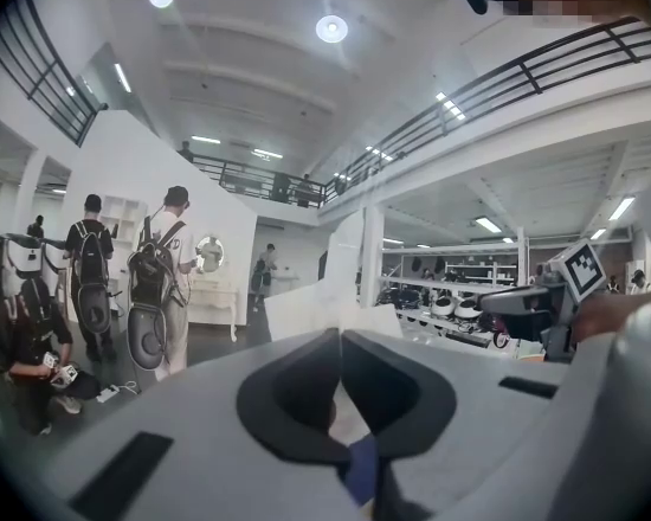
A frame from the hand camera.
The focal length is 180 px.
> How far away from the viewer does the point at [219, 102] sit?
3.952 meters.
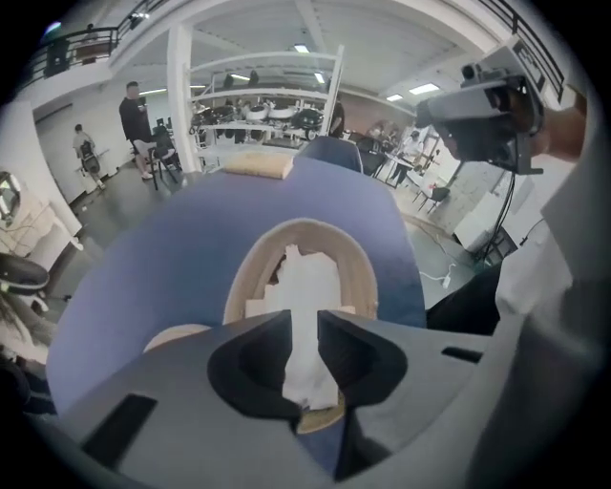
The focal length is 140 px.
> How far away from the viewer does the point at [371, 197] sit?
0.488 meters.
